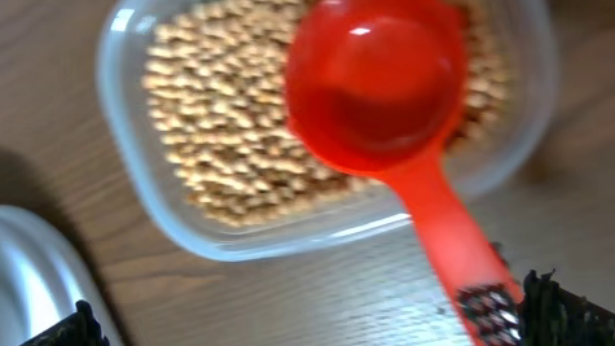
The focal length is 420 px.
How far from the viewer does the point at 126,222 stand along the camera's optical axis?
279 mm

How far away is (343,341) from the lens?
0.797ft

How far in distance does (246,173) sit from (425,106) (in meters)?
0.08

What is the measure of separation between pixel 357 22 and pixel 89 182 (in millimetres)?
220

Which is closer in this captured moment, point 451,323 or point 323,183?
point 323,183

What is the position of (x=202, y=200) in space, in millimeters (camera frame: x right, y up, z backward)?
(-46, -12, -184)

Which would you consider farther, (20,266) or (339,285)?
(20,266)

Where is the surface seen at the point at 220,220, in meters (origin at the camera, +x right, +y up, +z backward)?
(-0.038, -0.021, -0.181)

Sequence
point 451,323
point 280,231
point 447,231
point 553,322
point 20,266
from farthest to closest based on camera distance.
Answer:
point 20,266 → point 451,323 → point 280,231 → point 447,231 → point 553,322

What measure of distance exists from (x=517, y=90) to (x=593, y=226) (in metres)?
0.10

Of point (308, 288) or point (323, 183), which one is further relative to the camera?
point (308, 288)

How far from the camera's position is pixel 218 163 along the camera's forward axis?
0.18 m

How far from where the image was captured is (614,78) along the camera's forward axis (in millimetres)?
178

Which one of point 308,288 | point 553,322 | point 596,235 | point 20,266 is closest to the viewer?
point 553,322

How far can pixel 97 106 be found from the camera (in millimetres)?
268

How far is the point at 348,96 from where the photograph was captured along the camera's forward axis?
15.8cm

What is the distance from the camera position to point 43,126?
0.29 meters

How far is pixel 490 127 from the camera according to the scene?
0.15m

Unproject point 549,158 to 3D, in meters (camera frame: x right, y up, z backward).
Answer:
(0.109, 0.006, -0.191)

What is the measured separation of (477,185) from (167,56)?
0.435ft

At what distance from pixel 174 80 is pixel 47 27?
0.15 meters

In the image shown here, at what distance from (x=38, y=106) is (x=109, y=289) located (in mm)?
137

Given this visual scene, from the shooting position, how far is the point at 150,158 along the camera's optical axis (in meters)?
0.18
